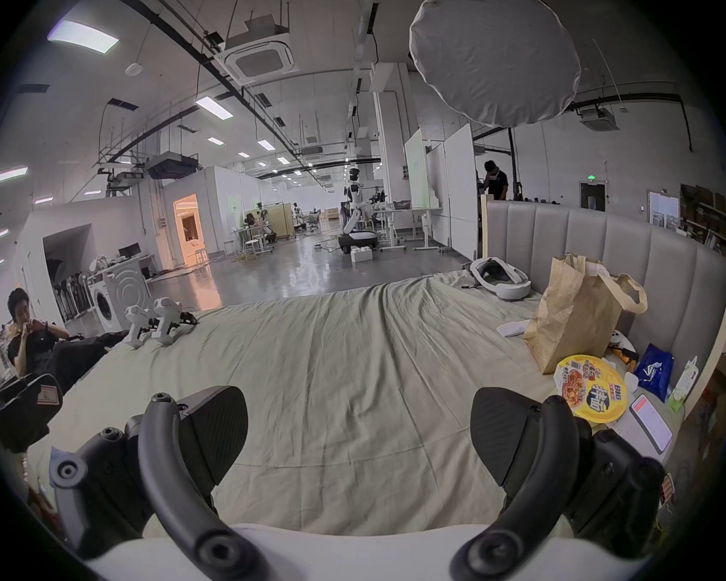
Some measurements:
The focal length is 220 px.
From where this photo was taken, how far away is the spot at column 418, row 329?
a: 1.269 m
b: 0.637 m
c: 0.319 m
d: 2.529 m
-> b
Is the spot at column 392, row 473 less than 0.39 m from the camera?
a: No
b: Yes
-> b
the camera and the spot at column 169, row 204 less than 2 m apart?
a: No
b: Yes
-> a
